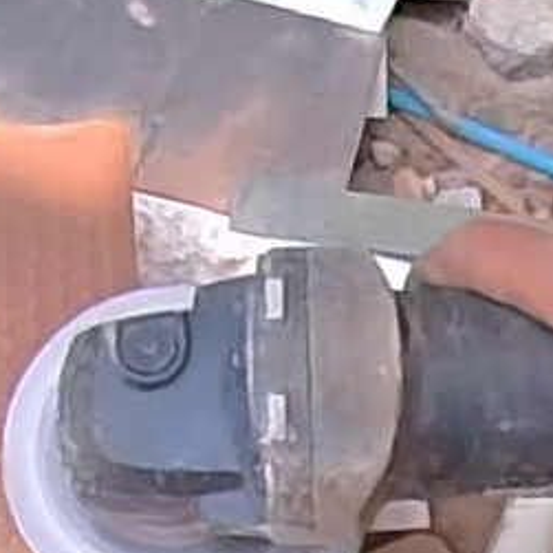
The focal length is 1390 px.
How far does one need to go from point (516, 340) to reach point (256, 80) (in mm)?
262

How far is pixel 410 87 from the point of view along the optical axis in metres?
0.654

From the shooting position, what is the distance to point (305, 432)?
328mm

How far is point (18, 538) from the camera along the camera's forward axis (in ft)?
1.335

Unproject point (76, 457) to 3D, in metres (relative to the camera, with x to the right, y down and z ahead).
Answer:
(-0.053, 0.048, 0.365)

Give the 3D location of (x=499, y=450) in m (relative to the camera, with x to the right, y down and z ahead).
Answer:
(0.055, 0.043, 0.341)

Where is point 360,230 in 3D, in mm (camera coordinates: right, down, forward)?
(33, -18, 558)

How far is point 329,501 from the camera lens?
1.082 ft

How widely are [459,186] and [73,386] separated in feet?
0.973

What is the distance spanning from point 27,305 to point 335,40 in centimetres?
20.3

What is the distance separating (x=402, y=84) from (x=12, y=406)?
30.2 cm

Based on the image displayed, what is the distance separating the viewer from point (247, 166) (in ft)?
1.850

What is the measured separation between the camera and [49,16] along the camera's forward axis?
1.917 feet

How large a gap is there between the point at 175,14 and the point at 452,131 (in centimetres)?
14.2

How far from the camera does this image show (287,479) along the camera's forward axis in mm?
330

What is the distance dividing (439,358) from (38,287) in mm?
165

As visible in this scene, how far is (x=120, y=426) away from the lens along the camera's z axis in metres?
0.361

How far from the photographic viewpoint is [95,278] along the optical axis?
18.15 inches
